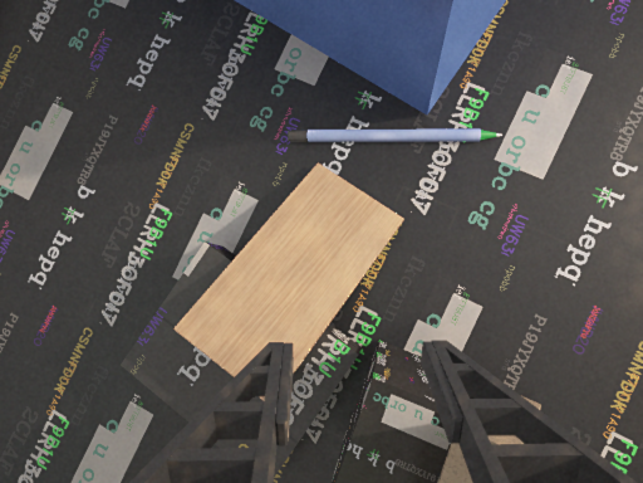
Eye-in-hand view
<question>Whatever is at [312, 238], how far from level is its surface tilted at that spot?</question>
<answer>Roughly 21 deg</answer>
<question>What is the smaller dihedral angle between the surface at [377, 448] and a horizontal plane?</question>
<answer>Roughly 0 deg</answer>
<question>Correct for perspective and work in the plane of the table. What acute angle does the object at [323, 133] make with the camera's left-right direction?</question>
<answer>Roughly 3 deg</answer>
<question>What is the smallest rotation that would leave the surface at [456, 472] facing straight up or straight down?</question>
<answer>Roughly 21 deg</answer>
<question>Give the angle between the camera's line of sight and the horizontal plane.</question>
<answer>Roughly 80 deg</answer>
